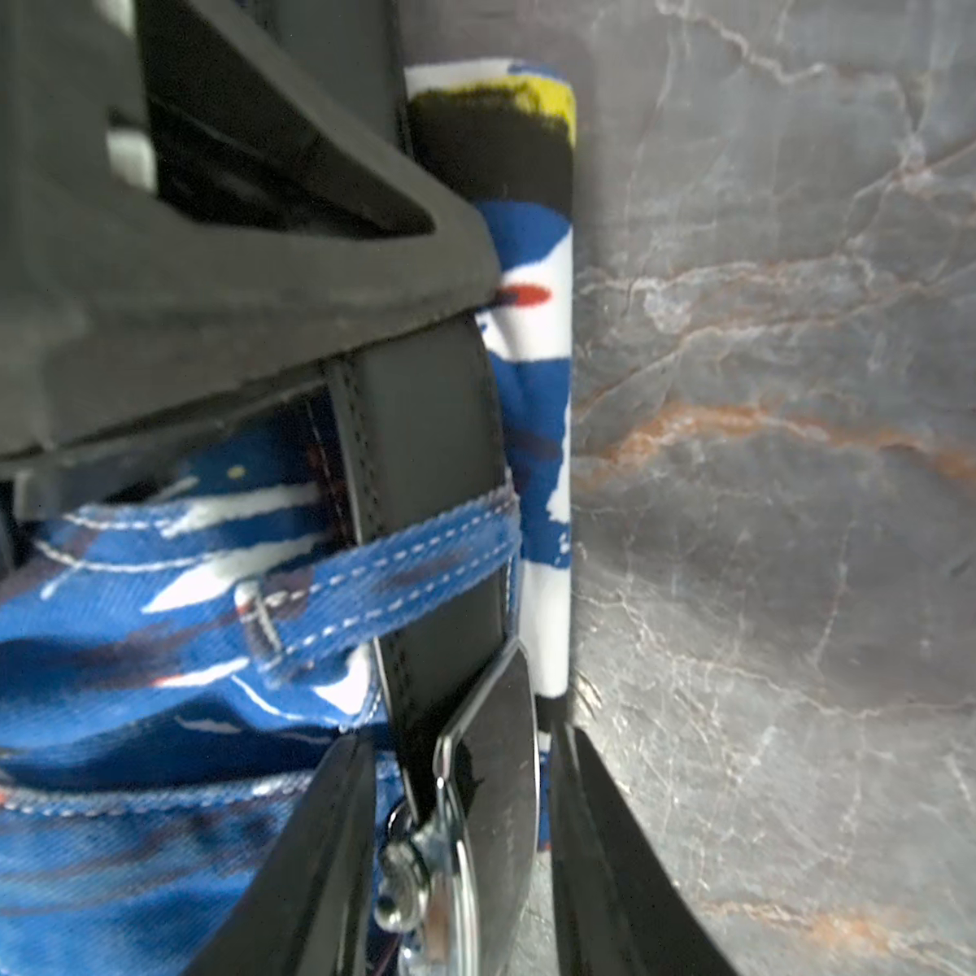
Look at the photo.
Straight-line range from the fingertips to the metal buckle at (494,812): 0.011 meters.
